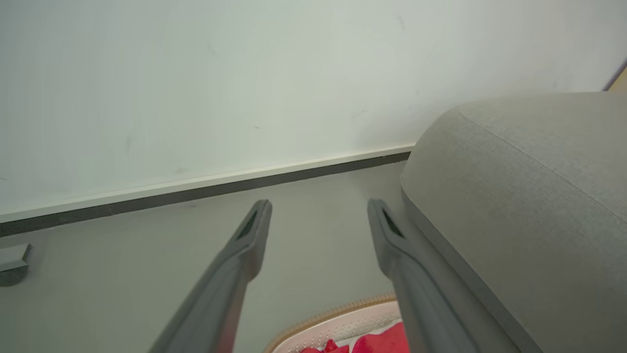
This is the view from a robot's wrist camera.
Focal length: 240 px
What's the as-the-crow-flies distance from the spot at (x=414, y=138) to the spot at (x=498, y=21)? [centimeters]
It comes to 39.2 centimeters.

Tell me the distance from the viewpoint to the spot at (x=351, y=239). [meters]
Somewhere near 0.621 meters.

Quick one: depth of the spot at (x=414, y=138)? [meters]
0.837 meters or so.

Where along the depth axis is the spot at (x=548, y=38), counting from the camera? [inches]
Its depth is about 29.5 inches.

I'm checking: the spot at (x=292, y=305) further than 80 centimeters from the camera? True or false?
False.

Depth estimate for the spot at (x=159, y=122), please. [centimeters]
About 50.5 centimeters from the camera.

